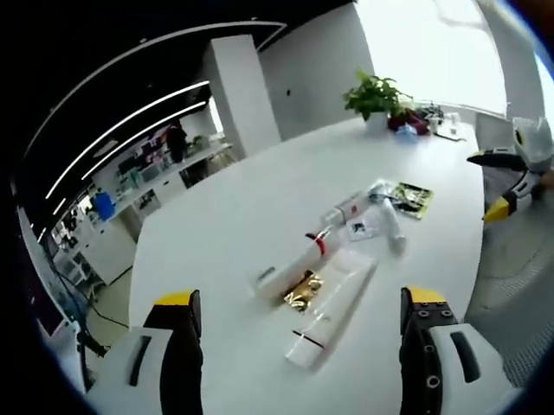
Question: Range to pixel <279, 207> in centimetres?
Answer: Around 48.2 cm.

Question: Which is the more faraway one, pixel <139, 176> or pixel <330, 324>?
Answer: That would be pixel <139, 176>.

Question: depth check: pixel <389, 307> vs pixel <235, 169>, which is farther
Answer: That's pixel <235, 169>.

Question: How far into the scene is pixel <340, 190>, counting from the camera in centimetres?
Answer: It's roughly 47.3 cm from the lens.

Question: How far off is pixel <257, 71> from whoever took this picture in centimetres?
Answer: I'd say 217.2 cm.

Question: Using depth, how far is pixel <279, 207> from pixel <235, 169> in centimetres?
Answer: I get 57.3 cm.

